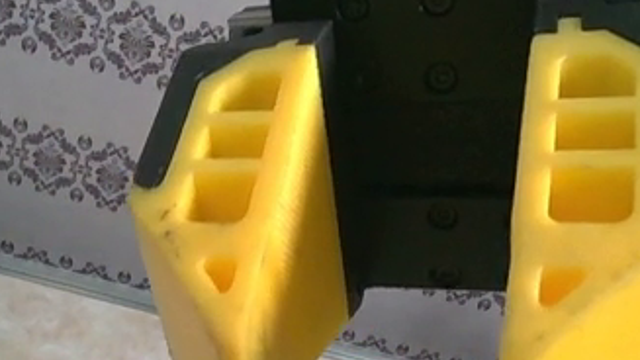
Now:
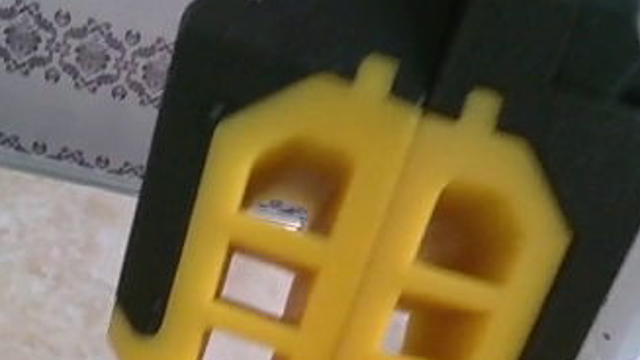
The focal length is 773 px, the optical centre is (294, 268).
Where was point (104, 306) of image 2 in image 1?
out of view
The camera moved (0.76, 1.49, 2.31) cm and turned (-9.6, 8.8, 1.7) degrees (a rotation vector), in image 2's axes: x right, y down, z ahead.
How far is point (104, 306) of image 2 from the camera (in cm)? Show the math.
In image 1: out of view, so can't triangulate
Depth: about 56.5 cm
